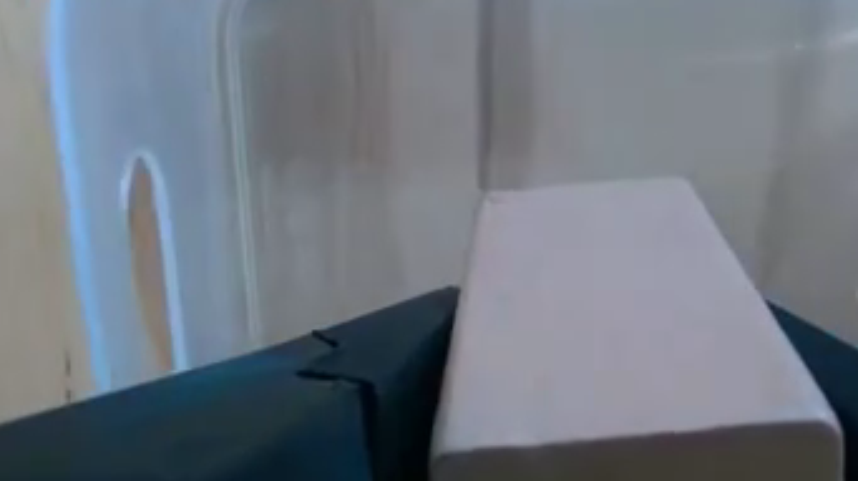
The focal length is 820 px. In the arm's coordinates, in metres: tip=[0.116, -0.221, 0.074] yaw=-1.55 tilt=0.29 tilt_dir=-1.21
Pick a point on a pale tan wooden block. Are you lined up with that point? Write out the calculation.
Pale tan wooden block: at (640, 469)
Going straight down, the gripper lands at: (466, 182)
Offset right in the image ≈ -0.014 m (measured parallel to the ground, though from here the point appears right of the landing spot)
Offset up in the image ≈ 0.009 m (measured parallel to the ground, though from here the point appears below the landing spot)
Image right, in the arm's axes = (cos(yaw), sin(yaw)) = (cos(-1.55), sin(-1.55)) = (0.021, -1.000)
Image up, in the arm's axes = (-sin(yaw), cos(yaw)) = (1.000, 0.021)
Move = offset right × image right + offset up × image up = -0.014 × (0.021, -1.000) + 0.009 × (1.000, 0.021) = (0.009, 0.014) m
Goal = tip + move = (0.116, -0.221) + (0.009, 0.014) = (0.125, -0.207) m
Distance to move = √(0.009² + 0.014²) = 0.017 m
Lined up (within 0.02 m)? 0.017 < 0.02, so yes
